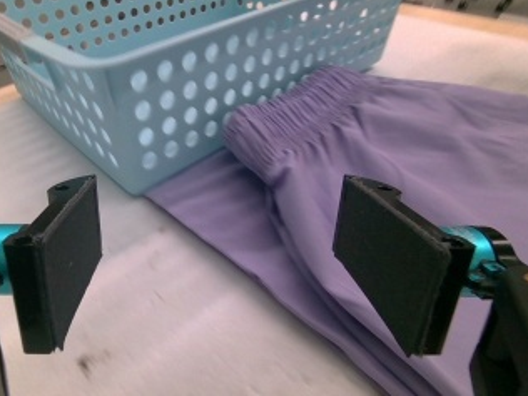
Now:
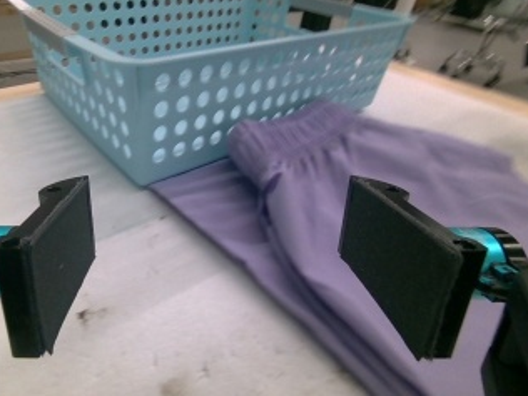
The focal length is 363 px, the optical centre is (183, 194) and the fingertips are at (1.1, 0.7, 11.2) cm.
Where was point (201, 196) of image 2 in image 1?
[202, 199]
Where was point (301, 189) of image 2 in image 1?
[313, 179]
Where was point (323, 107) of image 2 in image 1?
[328, 75]
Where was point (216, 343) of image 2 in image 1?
[236, 380]
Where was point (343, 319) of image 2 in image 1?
[378, 338]
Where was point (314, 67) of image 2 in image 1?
[315, 30]
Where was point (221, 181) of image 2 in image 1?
[223, 177]
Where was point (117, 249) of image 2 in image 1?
[116, 274]
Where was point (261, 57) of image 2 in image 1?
[251, 30]
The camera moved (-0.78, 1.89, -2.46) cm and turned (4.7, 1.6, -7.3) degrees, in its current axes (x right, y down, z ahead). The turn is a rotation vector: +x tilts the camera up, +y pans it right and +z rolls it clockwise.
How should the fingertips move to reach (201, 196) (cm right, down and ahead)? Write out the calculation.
Match in image 1: (202, 199)
Lens distortion: small
Without the rotation = (202, 199) rotated by (-4.7, -1.6, 7.3) degrees = (189, 231)
Parallax in y = 231 − 196 = 35 px
Pixels from centre = 231 − 194 = 37 px
Depth = (focal length × move down − pixels from centre × move ahead) ÷ parallax = (363 × 1.89 − 37 × (-2.46)) ÷ 35 = (686.07 − (-91.02)) ÷ 35 = 777.09 ÷ 35 = 22.2 cm
Right of the camera = (x − centre x) × depth ÷ focal length = (201 − 183) × 22.2 ÷ 363 = 1.1 cm
Down from the camera = (y − centre y) × depth ÷ focal length = (196 − 194) × 22.2 ÷ 363 = 0.1 cm
From the fingertips = (right, down, depth) − fingertips = (1.1, 0.1, 22.2) − (1.1, 0.7, 11.2) = (0.0, -0.6, 11.0) cm
Is that point where the fingertips would close? no
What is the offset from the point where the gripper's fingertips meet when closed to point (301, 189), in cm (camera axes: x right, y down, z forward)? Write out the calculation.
Match in image 1: (313, 179)
Lens distortion: small
Without the rotation = (313, 179) rotated by (-4.7, -1.6, 7.3) degrees = (301, 225)
Parallax in y = 225 − 189 = 36 px
Pixels from centre = 225 − 194 = 31 px
Depth = (focal length × move down − pixels from centre × move ahead) ÷ parallax = (363 × 1.89 − 31 × (-2.46)) ÷ 36 = (686.07 − (-76.26)) ÷ 36 = 762.33 ÷ 36 = 21.2 cm
Right of the camera = (x − centre x) × depth ÷ focal length = (301 − 183) × 21.2 ÷ 363 = 6.9 cm
Down from the camera = (y − centre y) × depth ÷ focal length = (189 − 194) × 21.2 ÷ 363 = -0.3 cm
From the fingertips = (right, down, depth) − fingertips = (6.9, -0.3, 21.2) − (1.1, 0.7, 11.2) = (5.8, -1.0, 10.0) cm
Is that point where the fingertips would close? no
